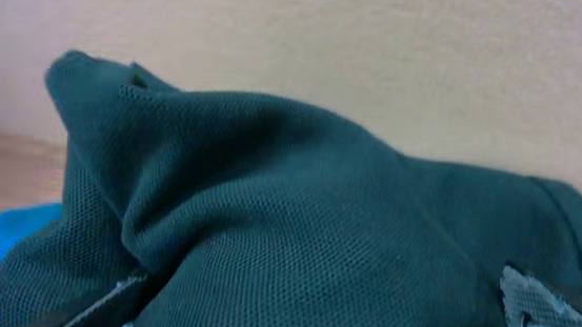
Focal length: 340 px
The gripper's remaining advance to be level with the cloth at [26, 220] is 5.9 cm.
The lateral shift required before the jaws line up with the cloth at [26, 220] is 14.6 cm to the left.
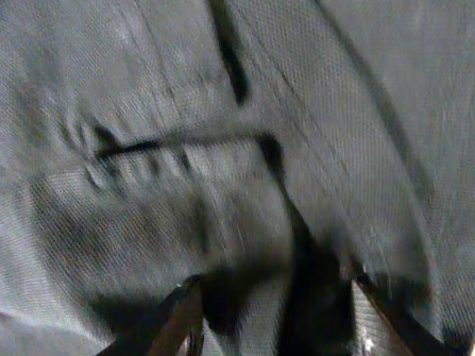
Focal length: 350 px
The gripper's remaining advance to be level with the black garment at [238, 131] is 1.4 cm.
The lateral shift required before the jaws line up with the black garment is 1.2 cm to the left.
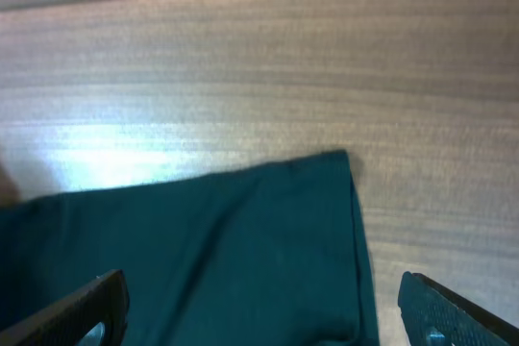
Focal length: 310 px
The gripper's remaining advance to be level with the cloth at [235, 245] is 14.9 cm.
The lateral shift required before the jaws line up with the cloth at [235, 245] is 3.1 cm to the left.
